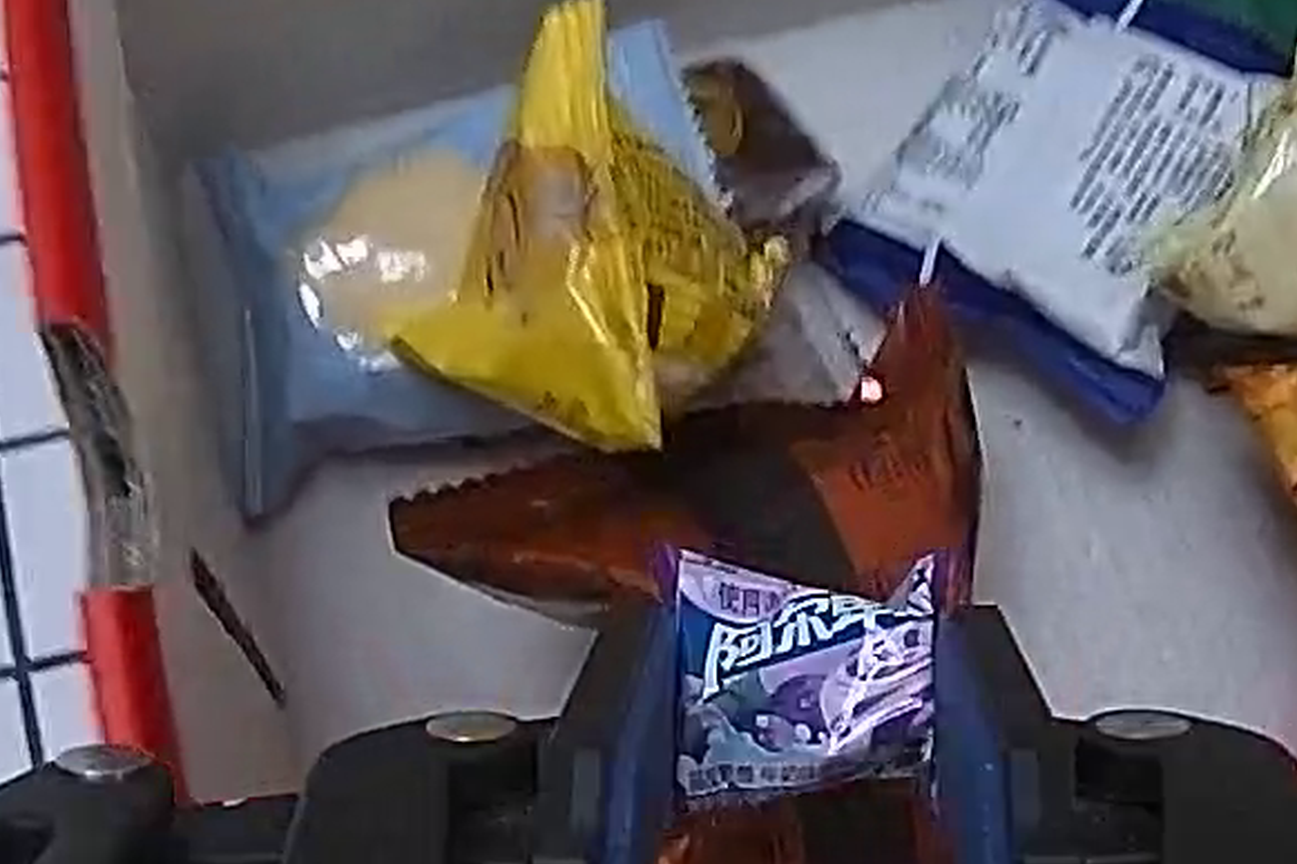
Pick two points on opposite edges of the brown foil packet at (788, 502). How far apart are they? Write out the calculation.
True size ≈ 6.4 cm
Edges: (519, 602), (975, 433)
Size in pixels = √((975 - 519)² + (602 - 433)²) = 486 px
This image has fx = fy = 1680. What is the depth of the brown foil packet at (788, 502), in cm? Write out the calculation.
Depth = focal length × true size / size in pixels = 1680 × 6.4 / 486 = 22.1 cm
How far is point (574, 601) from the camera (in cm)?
20.2
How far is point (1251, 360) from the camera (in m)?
0.249
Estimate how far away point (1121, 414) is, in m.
0.255
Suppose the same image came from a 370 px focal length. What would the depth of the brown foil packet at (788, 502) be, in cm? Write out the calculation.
Depth = focal length × true size / size in pixels = 370 × 6.4 / 486 = 4.9 cm
